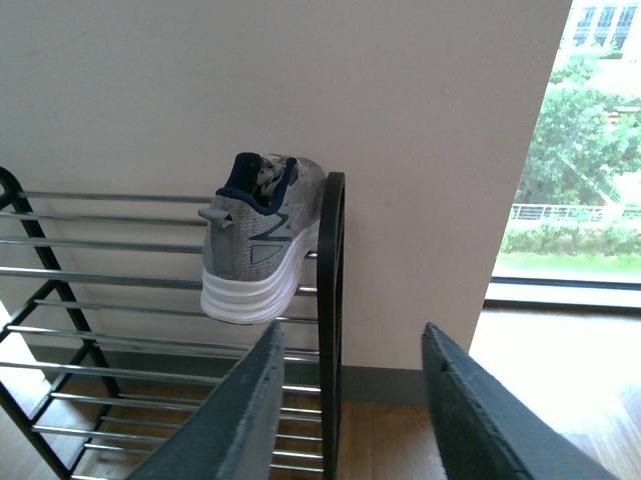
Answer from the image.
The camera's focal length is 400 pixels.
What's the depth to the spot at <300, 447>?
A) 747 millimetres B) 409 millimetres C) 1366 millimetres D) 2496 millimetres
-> A)
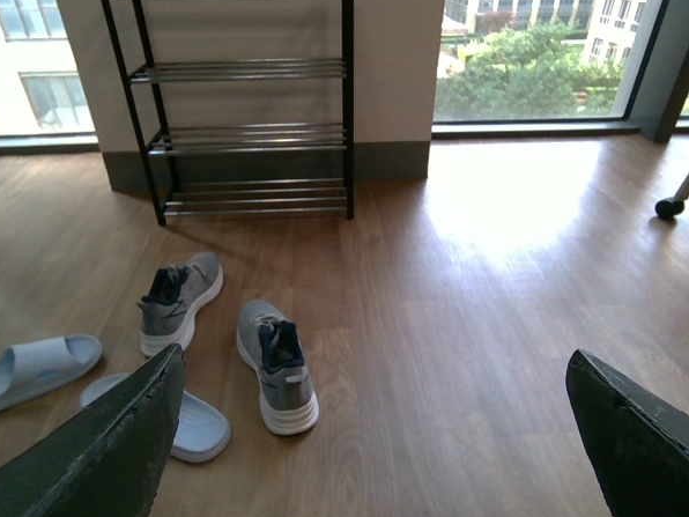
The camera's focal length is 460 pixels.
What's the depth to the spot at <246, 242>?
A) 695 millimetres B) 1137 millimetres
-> B)
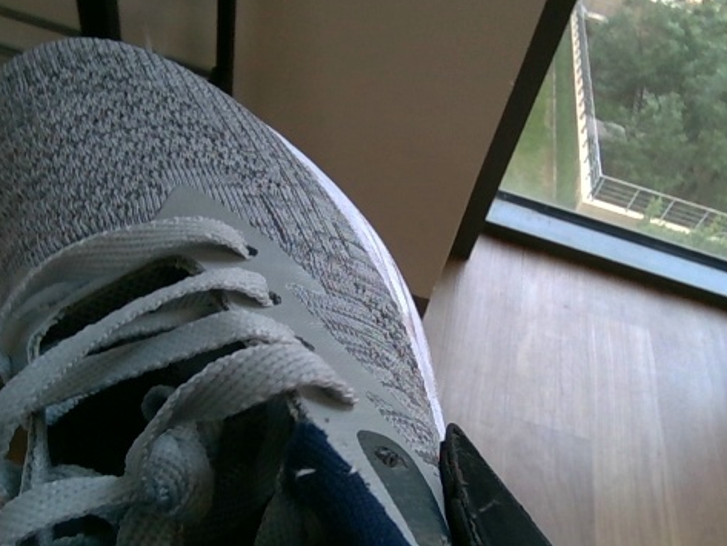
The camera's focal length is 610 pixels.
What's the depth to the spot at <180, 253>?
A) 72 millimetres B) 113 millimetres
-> B)
